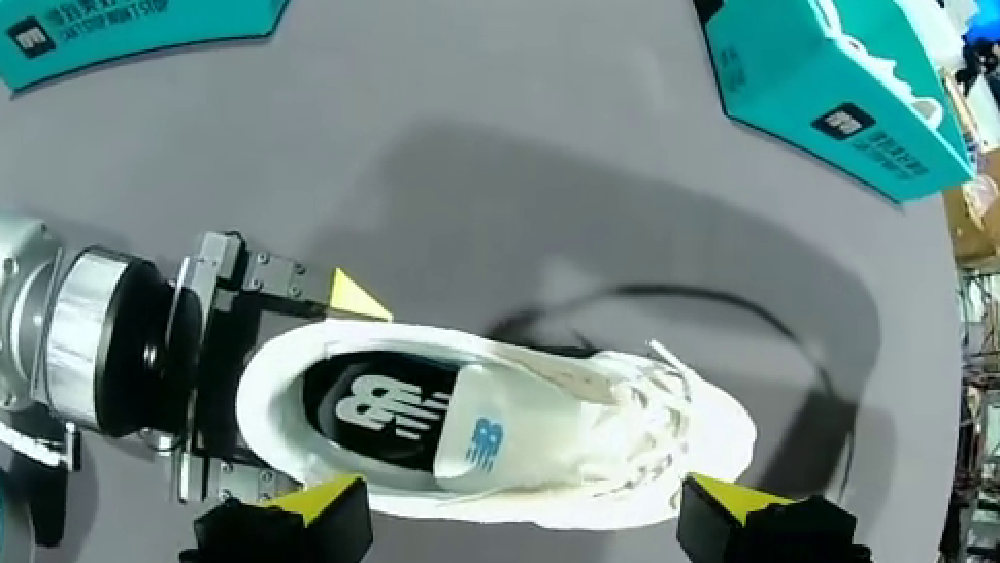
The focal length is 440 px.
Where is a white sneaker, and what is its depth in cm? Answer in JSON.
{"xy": [462, 427], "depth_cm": 17.8}
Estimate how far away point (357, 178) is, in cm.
25.5
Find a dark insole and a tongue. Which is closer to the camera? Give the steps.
Dark insole: pixel (380, 403), depth ≈ 20.7 cm
Tongue: pixel (512, 429), depth ≈ 17.8 cm
Depths: 17.8 < 20.7
Closer: tongue
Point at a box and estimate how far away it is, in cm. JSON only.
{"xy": [792, 79], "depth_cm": 26.6}
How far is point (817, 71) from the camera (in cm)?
24.5
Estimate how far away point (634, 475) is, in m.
0.19
